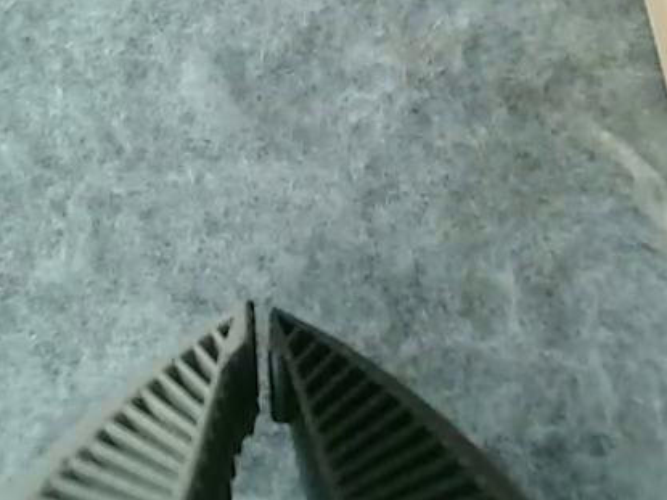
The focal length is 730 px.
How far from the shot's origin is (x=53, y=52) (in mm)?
180

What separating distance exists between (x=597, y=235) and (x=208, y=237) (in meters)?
0.086

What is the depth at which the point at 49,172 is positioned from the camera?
172 millimetres

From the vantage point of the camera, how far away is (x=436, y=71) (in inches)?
6.79

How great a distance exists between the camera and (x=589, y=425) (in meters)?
0.150

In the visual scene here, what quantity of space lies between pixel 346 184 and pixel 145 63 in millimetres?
59

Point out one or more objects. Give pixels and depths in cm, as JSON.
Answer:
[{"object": "carpet", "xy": [142, 50], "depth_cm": 17.9}]

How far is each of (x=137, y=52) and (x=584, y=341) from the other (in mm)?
124

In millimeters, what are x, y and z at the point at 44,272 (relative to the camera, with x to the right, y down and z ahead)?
(-66, 5, 165)

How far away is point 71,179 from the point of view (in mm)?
171

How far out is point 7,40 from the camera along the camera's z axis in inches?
7.16

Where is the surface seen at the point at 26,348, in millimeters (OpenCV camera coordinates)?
(-68, 22, 161)

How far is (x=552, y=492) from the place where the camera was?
0.146 metres

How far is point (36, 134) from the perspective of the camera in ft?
0.573
